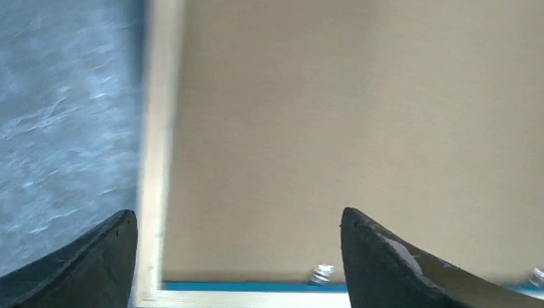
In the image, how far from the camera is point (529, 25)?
0.28 metres

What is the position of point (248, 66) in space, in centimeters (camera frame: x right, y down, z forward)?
(-1.4, -4.9, 24.9)

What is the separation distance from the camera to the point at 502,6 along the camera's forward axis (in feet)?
0.88

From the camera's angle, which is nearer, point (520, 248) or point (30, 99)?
point (30, 99)

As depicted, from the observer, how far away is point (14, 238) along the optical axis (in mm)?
256

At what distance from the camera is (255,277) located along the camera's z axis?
30.5 centimetres

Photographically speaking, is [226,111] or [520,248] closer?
[226,111]

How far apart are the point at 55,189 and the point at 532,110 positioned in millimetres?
311

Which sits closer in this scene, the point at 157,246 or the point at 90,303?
the point at 90,303

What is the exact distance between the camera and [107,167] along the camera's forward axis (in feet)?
0.83

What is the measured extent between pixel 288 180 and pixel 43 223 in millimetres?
155

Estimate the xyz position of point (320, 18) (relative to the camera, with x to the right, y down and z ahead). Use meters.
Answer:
(0.027, -0.076, 0.248)

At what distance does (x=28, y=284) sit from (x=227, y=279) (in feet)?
0.75

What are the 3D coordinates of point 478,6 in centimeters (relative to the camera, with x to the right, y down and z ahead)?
(12.1, -8.7, 26.6)

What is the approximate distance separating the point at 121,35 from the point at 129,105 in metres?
0.04

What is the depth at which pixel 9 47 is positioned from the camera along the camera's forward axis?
217mm

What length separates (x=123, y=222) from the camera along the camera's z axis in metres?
0.13

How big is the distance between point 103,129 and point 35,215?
7.1 cm

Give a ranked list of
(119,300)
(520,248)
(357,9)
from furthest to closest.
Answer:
1. (520,248)
2. (357,9)
3. (119,300)

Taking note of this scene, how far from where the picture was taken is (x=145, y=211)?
0.849 feet

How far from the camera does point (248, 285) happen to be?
30.5cm

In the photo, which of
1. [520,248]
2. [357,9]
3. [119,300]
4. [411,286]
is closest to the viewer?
[411,286]

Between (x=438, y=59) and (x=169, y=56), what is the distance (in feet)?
0.53
